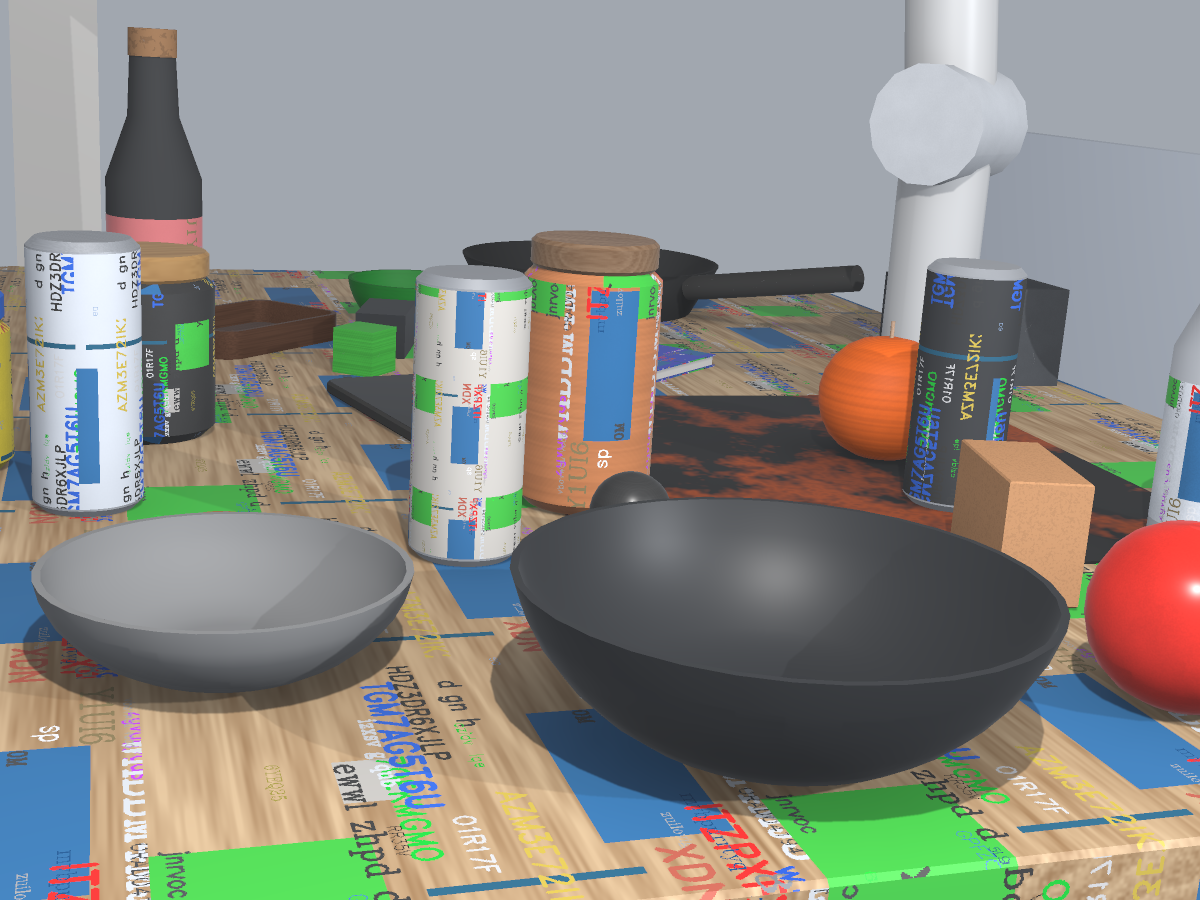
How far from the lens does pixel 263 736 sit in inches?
21.23

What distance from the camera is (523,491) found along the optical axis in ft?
2.682

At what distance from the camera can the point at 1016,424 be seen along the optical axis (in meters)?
1.086

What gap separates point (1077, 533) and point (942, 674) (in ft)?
0.512

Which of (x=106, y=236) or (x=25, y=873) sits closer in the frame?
(x=25, y=873)

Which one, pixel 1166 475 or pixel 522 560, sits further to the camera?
pixel 1166 475

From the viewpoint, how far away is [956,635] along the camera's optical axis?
1.947 ft

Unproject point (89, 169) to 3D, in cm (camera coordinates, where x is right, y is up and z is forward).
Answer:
(-78.8, 43.3, 241.4)

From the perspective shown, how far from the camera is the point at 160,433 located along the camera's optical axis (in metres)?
0.894

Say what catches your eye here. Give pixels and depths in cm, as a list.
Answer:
- jar [589, 363]: 78.3 cm
- block [364, 349]: 110.5 cm

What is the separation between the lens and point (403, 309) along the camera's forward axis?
1197mm

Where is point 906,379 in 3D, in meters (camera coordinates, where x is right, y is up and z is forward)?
(0.180, 0.041, 0.920)

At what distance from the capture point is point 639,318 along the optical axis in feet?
2.583

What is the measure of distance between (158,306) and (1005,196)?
106.4 centimetres

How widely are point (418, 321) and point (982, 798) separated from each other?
328 mm

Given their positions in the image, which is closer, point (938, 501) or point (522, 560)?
point (522, 560)

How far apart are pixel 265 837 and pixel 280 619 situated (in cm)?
17.2

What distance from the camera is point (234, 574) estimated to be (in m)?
0.650
